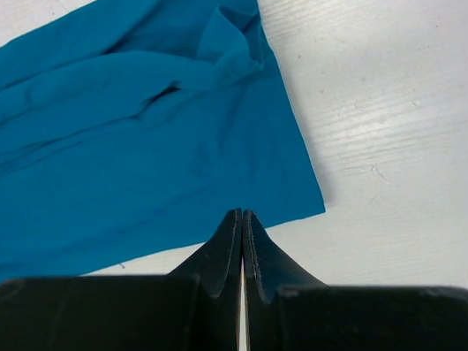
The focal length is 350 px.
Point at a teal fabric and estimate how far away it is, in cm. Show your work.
Pixel: (133, 120)
Edge pixels: (77, 11), (140, 256)
Size in pixels = sqrt((140 - 77)^2 + (256 - 11)^2) = 253 px
Physical size: about 19.3 cm
Depth = focal length * physical size / size in pixels = 350 * 19.3 / 253 = 26.7 cm
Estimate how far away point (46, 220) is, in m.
0.30
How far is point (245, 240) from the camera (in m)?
0.11
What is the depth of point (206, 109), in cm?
24.9
